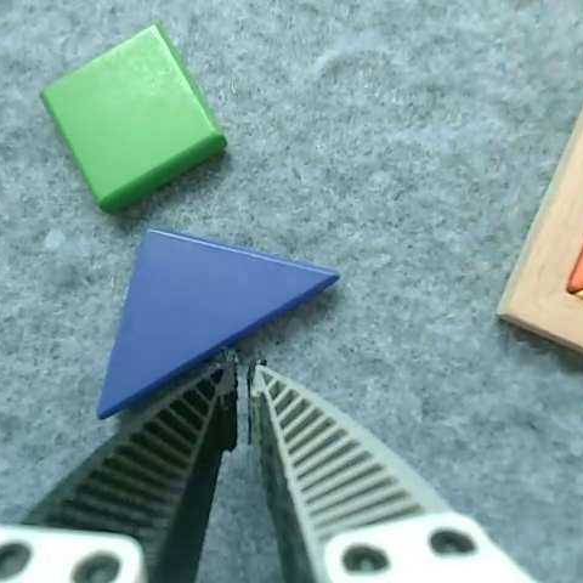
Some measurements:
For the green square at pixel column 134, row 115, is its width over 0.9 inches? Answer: yes
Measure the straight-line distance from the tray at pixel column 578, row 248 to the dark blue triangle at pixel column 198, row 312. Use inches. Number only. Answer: 3.4
